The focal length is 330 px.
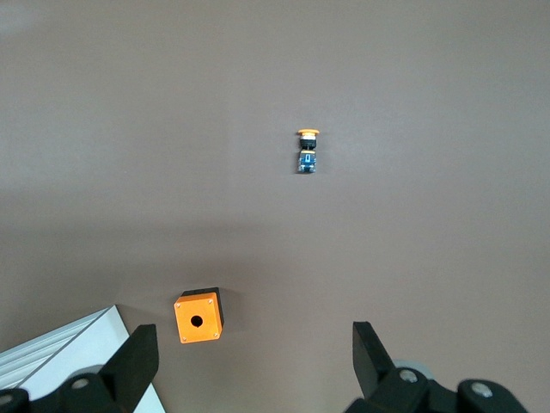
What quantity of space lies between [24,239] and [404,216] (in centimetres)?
75.0

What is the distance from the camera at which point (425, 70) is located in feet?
2.027

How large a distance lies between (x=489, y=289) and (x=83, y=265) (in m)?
0.813

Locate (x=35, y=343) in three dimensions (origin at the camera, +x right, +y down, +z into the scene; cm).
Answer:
(-45.1, 25.4, 61.6)

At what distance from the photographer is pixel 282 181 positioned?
641 mm

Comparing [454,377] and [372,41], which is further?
[454,377]

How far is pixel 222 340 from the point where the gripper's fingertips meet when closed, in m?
0.560

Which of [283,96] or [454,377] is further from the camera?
[454,377]

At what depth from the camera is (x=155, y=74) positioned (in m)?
0.620

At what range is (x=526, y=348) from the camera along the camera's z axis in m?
0.673

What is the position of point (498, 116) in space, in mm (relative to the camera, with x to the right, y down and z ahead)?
(420, -173, 626)

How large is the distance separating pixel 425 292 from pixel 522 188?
0.275 meters

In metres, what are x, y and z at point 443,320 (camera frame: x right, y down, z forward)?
(0.338, 0.228, 0.668)

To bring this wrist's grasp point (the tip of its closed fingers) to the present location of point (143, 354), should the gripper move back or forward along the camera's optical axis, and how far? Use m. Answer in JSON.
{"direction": "back", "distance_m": 0.029}

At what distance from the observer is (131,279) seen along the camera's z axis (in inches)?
25.99

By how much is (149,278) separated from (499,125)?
0.742 meters

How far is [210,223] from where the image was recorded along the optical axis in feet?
2.129

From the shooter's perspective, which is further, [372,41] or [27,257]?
[27,257]

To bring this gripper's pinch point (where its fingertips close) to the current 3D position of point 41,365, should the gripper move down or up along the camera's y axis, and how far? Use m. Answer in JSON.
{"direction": "down", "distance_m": 0.149}

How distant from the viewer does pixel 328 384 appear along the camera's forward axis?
0.683 m

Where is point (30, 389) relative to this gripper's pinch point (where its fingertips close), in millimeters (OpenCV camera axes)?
(-294, 164, 244)

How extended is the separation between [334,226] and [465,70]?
1.253ft

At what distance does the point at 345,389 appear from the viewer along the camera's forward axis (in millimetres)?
684

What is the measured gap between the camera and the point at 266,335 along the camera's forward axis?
2.204ft

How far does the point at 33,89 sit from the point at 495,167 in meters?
0.894
